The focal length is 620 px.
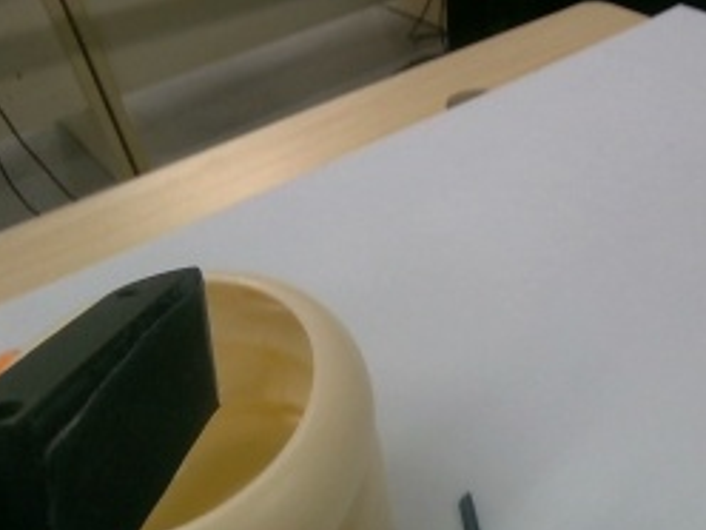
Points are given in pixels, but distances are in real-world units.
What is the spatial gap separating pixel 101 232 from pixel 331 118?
18.4cm

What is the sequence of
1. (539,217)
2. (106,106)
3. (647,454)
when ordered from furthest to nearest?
(106,106) → (539,217) → (647,454)

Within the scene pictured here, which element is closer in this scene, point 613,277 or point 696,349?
point 696,349

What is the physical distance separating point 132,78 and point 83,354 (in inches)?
59.51

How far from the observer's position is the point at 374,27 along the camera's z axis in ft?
6.667

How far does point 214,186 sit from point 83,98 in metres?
1.109

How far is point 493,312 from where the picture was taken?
0.295 meters

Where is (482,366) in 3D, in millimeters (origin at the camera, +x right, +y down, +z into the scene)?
(58, 45, 273)

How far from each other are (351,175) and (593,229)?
0.500 feet

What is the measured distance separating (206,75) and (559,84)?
154.6 cm

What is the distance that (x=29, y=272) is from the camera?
1.277 ft

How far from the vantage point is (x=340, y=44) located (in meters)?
1.972

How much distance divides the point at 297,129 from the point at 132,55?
1.092 meters

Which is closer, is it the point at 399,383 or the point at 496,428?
the point at 496,428

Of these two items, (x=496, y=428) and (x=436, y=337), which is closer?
(x=496, y=428)

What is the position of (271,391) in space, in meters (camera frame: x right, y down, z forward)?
(-0.026, 0.043, 0.216)

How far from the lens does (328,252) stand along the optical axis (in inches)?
13.42

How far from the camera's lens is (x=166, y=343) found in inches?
3.02

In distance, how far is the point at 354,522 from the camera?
17.1 cm

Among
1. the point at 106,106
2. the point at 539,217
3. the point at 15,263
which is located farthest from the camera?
the point at 106,106

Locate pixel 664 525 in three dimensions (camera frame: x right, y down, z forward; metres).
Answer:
(0.113, 0.095, 0.211)

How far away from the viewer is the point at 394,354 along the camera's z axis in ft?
0.930

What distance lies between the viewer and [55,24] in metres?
1.287
